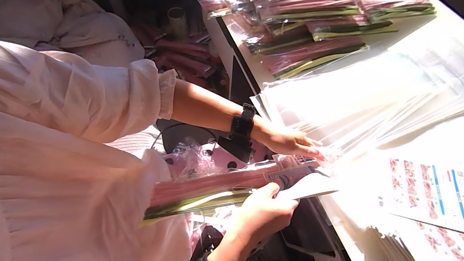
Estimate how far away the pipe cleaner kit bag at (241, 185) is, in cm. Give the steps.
Edges: (149, 204), (319, 165)
Actual size ≈ 31.2 cm
Size in pixels = sqrt((319 - 149)^2 + (204 - 165)^2) = 174 px
Focal length ≈ 200 px
Depth = focal length * actual size / size in pixels = 200 * 31.2 / 174 = 35.9 cm
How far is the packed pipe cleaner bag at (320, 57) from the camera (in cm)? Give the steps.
Edges: (268, 69), (364, 42)
Actual size ≈ 26.5 cm
Size in pixels = sqrt((364 - 268)^2 + (69 - 42)^2) = 100 px
Depth = focal length * actual size / size in pixels = 200 * 26.5 / 100 = 53.0 cm
